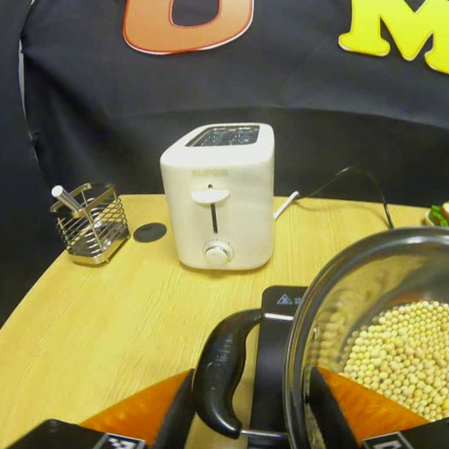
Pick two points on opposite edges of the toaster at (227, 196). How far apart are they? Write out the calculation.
Actual size ≈ 10.8 cm
Opposite edges: (166, 196), (272, 196)
Size in the image = 272 - 166 = 106 px
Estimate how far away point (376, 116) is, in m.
0.448
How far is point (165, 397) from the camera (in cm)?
10.6
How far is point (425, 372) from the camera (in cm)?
16.5
